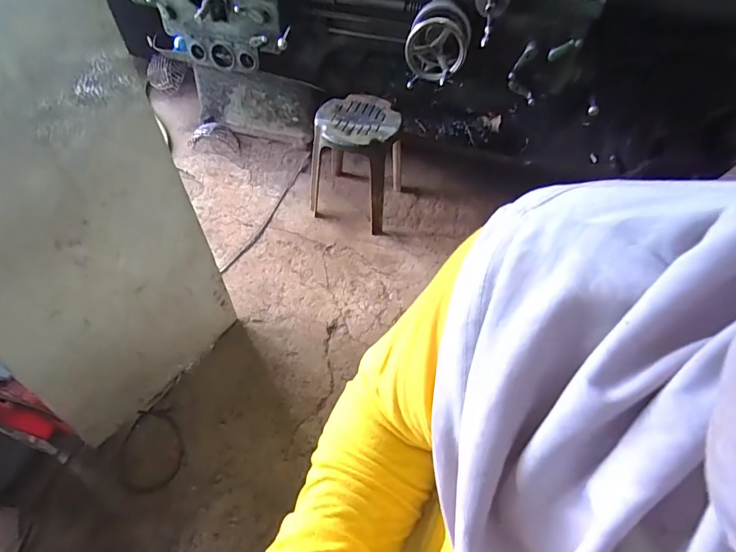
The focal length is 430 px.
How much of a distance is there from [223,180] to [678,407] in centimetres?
200.9

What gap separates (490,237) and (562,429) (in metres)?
0.10

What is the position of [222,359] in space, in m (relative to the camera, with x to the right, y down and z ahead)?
(-0.535, 0.304, 1.541)

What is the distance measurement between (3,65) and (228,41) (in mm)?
1081

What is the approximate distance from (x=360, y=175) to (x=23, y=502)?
5.741 feet

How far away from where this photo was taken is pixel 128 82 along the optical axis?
3.118 feet

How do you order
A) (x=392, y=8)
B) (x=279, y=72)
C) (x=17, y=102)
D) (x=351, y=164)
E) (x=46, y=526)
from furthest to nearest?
1. (x=351, y=164)
2. (x=279, y=72)
3. (x=392, y=8)
4. (x=46, y=526)
5. (x=17, y=102)

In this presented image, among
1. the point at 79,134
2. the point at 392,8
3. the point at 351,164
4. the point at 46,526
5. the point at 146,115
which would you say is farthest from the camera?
the point at 351,164

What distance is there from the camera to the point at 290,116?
80.14 inches

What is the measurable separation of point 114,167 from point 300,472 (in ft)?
3.25

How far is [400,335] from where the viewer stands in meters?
0.33

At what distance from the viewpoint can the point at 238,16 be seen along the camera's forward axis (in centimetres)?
158.8

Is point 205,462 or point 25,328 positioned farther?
point 205,462

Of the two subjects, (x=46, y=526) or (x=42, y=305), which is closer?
(x=42, y=305)

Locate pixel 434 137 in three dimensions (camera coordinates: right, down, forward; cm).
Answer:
(27.7, -59.0, 186.7)

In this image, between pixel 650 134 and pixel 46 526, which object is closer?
pixel 46 526

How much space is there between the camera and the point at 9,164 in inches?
31.99

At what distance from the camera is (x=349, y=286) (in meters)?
1.69

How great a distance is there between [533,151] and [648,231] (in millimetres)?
1723

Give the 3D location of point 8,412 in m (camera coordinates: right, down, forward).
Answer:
(-0.992, 0.376, 1.117)

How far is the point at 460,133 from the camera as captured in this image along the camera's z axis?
1859mm

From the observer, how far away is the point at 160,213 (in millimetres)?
1111

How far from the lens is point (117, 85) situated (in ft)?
3.06
